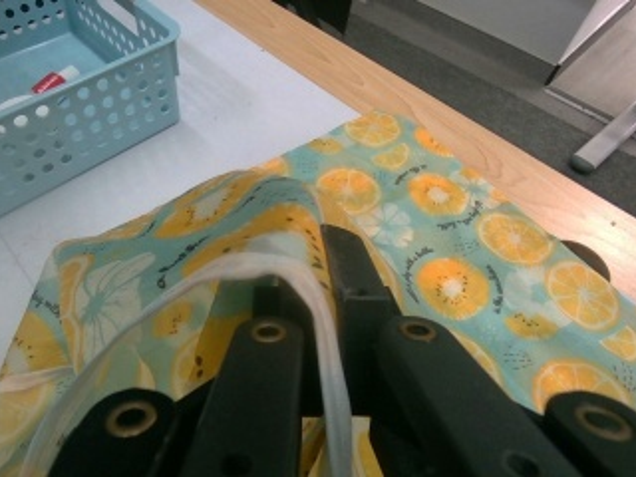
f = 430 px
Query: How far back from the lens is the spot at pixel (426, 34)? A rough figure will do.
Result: 164 centimeters.
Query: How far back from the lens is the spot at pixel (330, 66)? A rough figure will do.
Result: 47 centimeters.
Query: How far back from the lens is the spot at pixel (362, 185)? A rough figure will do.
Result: 35 centimeters.
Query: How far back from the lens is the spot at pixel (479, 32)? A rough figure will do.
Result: 158 centimeters.
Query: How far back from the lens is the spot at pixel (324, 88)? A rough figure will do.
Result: 45 centimeters.
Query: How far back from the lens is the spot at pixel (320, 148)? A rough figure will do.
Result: 36 centimeters.
